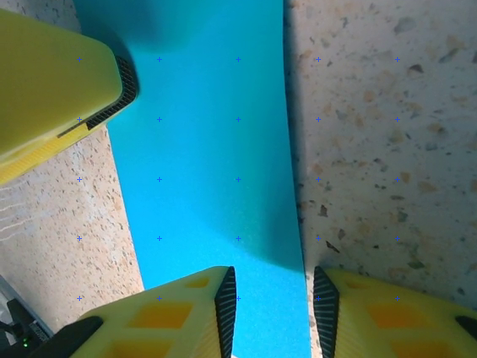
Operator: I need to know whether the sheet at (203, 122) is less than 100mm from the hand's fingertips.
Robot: yes
